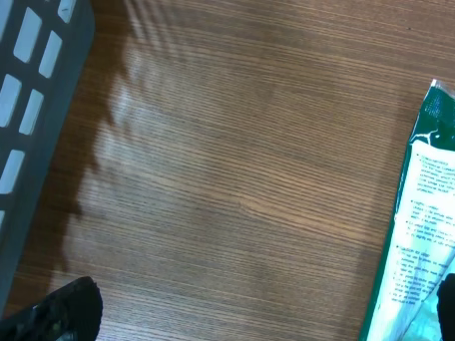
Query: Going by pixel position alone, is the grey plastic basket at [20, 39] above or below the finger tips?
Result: Above
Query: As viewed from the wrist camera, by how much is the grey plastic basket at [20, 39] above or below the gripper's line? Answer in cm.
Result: Up: 6.5 cm
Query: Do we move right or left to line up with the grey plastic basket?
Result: Left
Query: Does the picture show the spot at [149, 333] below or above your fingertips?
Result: Below
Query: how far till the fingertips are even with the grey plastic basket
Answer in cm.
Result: 10.9 cm
